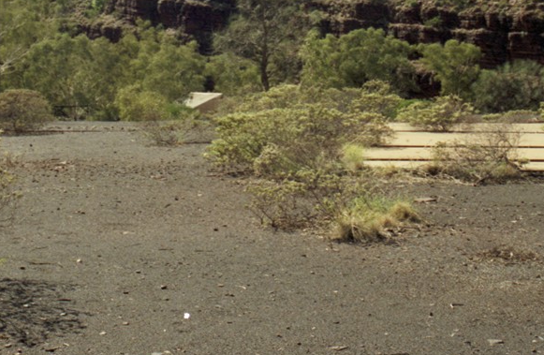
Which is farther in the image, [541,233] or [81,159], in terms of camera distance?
[81,159]

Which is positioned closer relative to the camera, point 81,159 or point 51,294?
point 51,294

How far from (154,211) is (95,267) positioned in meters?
3.14

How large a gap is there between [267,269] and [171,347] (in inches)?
94.5

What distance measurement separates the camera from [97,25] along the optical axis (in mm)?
61112

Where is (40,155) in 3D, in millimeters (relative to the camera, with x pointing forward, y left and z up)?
(16877, 4224, 398)

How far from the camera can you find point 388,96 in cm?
2014

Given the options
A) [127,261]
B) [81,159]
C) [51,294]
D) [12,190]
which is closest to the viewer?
[51,294]

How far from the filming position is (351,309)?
689 centimetres

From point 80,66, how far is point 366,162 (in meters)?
23.7

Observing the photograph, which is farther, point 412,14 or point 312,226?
point 412,14

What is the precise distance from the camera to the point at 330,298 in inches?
284

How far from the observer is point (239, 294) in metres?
7.28

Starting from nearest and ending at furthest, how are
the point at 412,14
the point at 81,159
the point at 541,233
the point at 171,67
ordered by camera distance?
the point at 541,233 < the point at 81,159 < the point at 171,67 < the point at 412,14

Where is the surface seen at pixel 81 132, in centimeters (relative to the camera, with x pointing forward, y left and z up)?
(2295, 473, 112)

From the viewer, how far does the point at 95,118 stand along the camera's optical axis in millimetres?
33889

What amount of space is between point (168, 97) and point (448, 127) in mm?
15972

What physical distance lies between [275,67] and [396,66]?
5509 millimetres

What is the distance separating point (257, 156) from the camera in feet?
45.2

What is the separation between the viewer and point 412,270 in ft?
27.0

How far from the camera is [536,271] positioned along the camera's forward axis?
8.21 m

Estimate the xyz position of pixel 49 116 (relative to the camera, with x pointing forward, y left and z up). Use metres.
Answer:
(24.67, 5.97, 1.63)

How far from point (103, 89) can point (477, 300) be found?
30262mm
